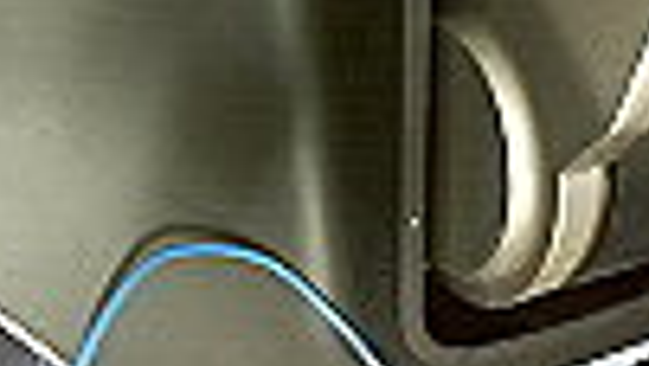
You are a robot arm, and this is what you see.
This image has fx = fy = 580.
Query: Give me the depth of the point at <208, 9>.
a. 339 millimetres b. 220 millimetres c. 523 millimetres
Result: b
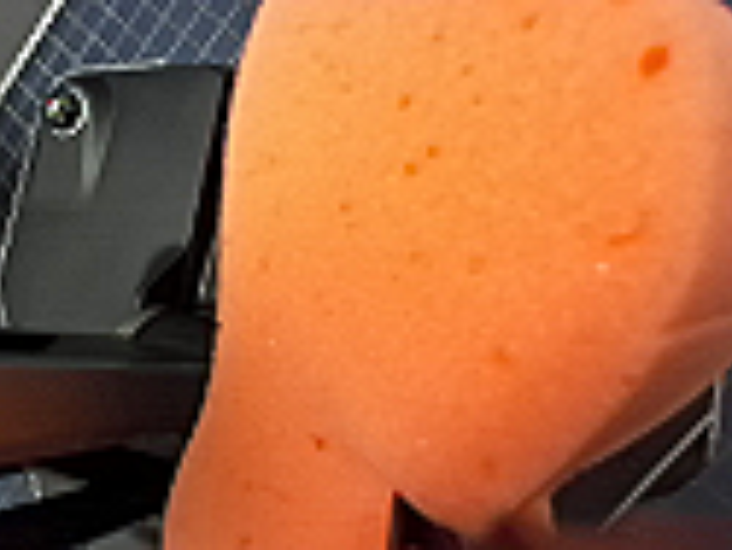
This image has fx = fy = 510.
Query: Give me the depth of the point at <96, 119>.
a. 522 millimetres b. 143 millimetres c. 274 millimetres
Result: a
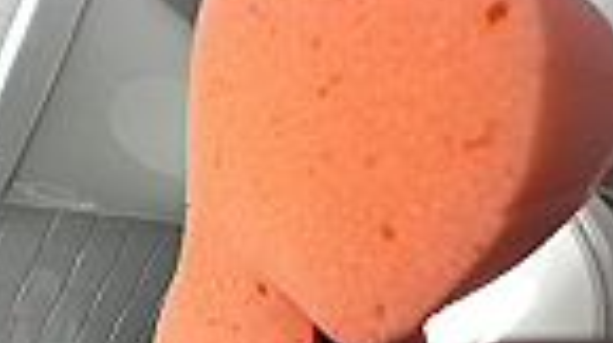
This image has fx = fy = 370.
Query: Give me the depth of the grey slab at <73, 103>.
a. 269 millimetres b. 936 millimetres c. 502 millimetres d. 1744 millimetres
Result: c
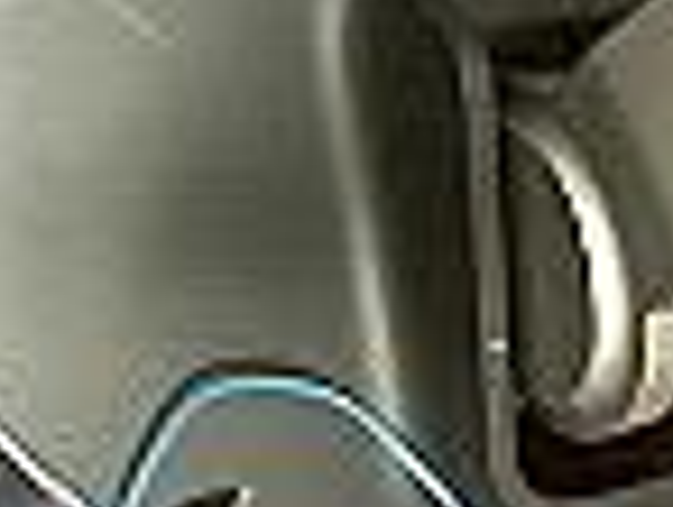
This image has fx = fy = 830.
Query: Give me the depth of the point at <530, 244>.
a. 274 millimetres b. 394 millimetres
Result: a
